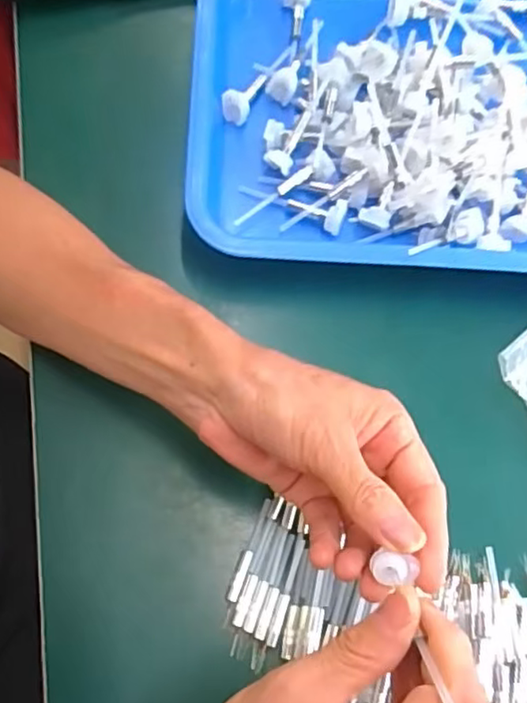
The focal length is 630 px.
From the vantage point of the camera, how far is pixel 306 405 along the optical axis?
0.269 metres

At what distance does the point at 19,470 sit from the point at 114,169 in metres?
0.238

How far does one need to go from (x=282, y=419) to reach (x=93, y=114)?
0.316m

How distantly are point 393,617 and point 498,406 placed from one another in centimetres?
19.9

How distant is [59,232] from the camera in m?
0.324

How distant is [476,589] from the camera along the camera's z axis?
12.71 inches

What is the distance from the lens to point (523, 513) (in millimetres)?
361

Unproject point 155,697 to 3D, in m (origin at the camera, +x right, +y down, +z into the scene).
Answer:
(-0.056, 0.180, 0.293)

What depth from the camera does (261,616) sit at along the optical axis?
1.034ft

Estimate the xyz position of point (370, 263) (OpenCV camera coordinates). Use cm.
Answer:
(5.8, -4.3, 38.1)

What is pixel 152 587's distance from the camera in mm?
318

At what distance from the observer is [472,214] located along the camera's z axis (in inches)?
16.16

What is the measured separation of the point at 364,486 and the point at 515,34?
0.357 meters

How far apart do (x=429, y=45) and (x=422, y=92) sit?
0.025m

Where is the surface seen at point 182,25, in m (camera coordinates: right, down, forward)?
(-0.057, -0.201, 0.466)

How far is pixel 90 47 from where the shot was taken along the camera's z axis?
1.498ft

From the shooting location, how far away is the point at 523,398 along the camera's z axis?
1.204ft

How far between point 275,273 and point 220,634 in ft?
0.678
